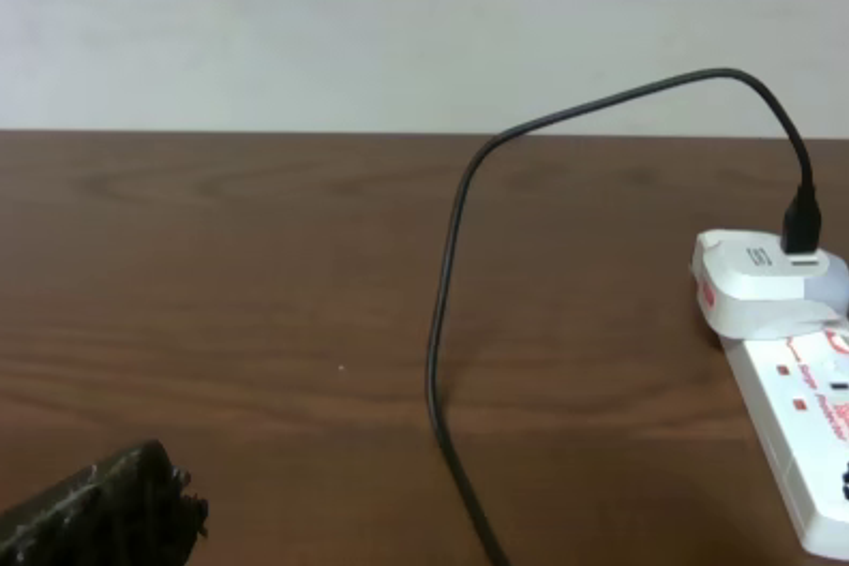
How far left or right of the fingertips is the socket at (820,425)?
Answer:
right: 12.9 cm
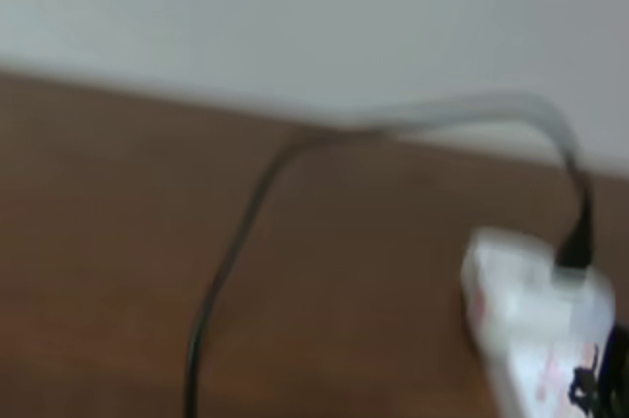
How far left or right of the fingertips is the socket at (537,364)?
Answer:
right: 13.7 cm
